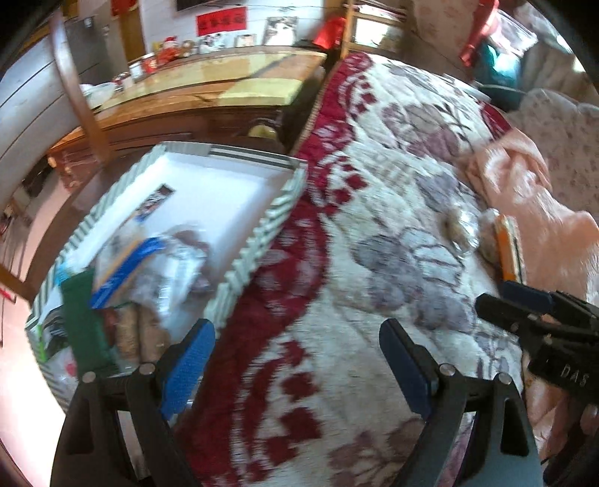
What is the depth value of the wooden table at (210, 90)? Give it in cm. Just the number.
45.8
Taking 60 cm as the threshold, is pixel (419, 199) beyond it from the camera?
no
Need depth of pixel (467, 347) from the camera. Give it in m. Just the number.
0.153
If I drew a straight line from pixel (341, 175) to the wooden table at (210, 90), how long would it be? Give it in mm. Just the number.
485
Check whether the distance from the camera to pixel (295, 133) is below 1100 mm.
yes
